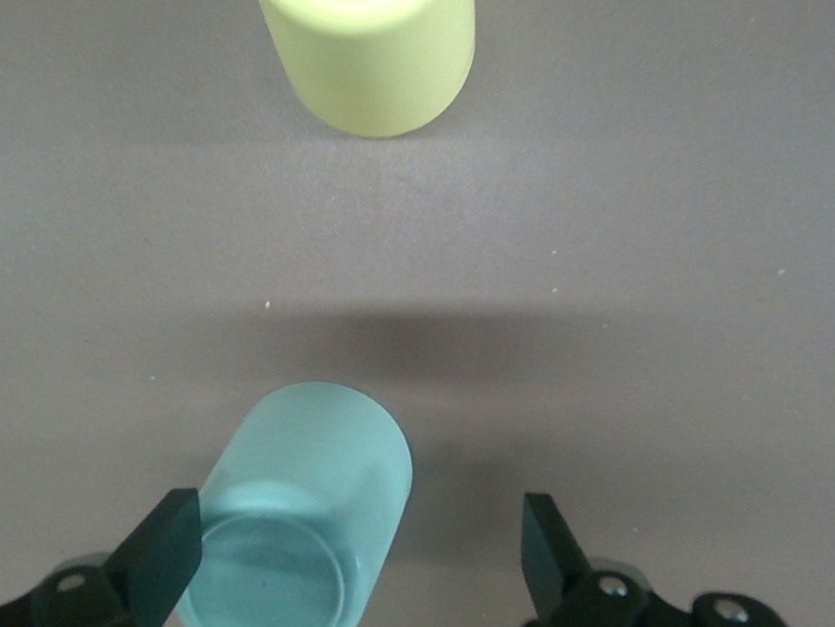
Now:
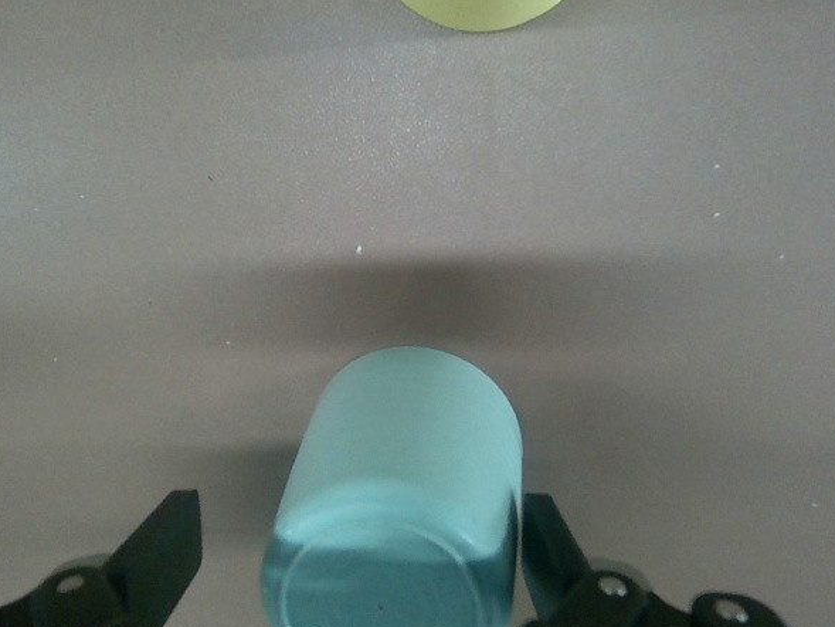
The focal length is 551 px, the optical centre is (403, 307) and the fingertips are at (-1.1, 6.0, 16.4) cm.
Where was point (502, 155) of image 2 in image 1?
[386, 234]
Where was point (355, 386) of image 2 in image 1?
[267, 412]
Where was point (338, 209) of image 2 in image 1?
[251, 270]
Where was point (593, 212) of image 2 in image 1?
[458, 282]
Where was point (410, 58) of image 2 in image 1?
[315, 154]
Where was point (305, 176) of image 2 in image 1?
[225, 242]
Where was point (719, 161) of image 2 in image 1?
[555, 248]
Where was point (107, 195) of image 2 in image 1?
[54, 247]
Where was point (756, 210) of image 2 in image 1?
[584, 288]
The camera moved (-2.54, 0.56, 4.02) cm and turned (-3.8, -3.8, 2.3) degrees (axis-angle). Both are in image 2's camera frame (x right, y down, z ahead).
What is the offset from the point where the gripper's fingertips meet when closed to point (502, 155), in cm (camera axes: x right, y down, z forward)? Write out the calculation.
Same point in image 1: (386, 234)
Lens distortion: small
Without the rotation = (386, 234) rotated by (3.8, 3.8, -2.3) degrees = (419, 196)
Disparity in x = 419 − 502 = -83 px
Pixels from centre = 419 − 403 = 16 px
Depth = (focal length × move right − pixels from centre × move ahead) / disparity = (551 × (-2.54) − 16 × 4.02) / (-83) = (-1399.54 − 64.32) / (-83) = -1463.86 / (-83) = 17.6 cm
Right of the camera = (x − centre x) × depth / focal length = (502 − 403) × 17.6 / 551 = 3.2 cm
Down from the camera = (y − centre y) × depth / focal length = (155 − 307) × 17.6 / 551 = -4.9 cm
Offset = (right, down, depth) − fingertips = (3.2, -4.9, 17.6) − (-1.1, 6.0, 16.4) = (4.3, -10.9, 1.2) cm
If I closed now, would that point be between the fingertips? no
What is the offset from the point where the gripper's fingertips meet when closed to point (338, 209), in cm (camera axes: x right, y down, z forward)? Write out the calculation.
Same point in image 1: (251, 270)
Lens distortion: small
Without the rotation = (251, 270) rotated by (3.8, 3.8, -2.3) degrees = (287, 239)
Disparity in x = 287 − 338 = -51 px
Pixels from centre = 287 − 403 = -116 px
Depth = (focal length × move right − pixels from centre × move ahead) / disparity = (551 × (-2.54) − (-116) × 4.02) / (-51) = (-1399.54 − (-466.32)) / (-51) = -933.22 / (-51) = 18.3 cm
Right of the camera = (x − centre x) × depth / focal length = (338 − 403) × 18.3 / 551 = -2.2 cm
Down from the camera = (y − centre y) × depth / focal length = (209 − 307) × 18.3 / 551 = -3.3 cm
Offset = (right, down, depth) − fingertips = (-2.2, -3.3, 18.3) − (-1.1, 6.0, 16.4) = (-1.1, -9.3, 1.9) cm
If I closed now, would that point be between the fingertips? no
